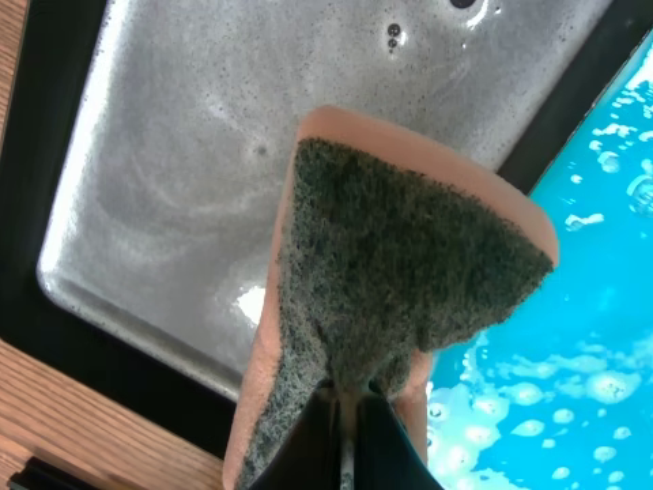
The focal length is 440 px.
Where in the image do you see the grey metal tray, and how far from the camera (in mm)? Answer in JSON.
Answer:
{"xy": [157, 178], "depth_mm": 216}

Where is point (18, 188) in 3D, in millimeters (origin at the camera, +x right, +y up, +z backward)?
(-141, 26, -208)

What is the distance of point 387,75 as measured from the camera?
0.589ft

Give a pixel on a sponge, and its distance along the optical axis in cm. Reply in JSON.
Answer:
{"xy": [407, 259], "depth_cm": 9.4}

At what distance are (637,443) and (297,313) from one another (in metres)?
0.209

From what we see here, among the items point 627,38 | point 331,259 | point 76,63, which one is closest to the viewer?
point 331,259

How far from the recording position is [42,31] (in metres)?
0.187

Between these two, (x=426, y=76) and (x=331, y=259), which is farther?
(x=426, y=76)

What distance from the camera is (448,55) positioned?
172mm

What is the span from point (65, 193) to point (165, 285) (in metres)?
0.067

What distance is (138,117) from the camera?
20.9 centimetres

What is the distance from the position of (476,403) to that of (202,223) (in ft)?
0.539

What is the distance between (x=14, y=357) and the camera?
28.2 cm

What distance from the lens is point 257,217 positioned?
0.211 metres

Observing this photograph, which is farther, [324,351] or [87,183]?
[87,183]

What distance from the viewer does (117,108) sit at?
0.209 meters

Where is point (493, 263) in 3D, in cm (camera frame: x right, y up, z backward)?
(3.6, -0.4, -9.3)

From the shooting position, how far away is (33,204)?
0.220 metres

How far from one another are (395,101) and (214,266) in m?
0.117
